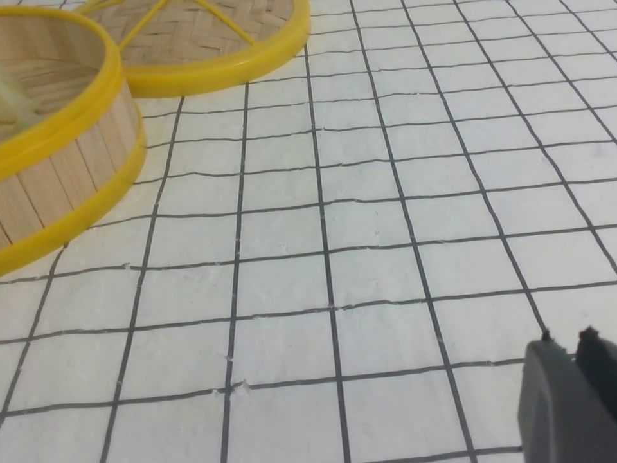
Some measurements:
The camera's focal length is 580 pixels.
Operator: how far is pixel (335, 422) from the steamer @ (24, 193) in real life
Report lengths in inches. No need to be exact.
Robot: I get 8 in.
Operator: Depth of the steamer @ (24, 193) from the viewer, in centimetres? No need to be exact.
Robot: It's about 30 cm away.
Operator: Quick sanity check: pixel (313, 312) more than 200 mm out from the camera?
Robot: Yes.
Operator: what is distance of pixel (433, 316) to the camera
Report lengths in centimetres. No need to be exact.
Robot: Roughly 27 cm from the viewpoint.
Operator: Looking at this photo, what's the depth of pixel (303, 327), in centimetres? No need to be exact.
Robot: I'd estimate 27 cm.
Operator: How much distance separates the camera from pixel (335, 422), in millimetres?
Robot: 233 mm, roughly.
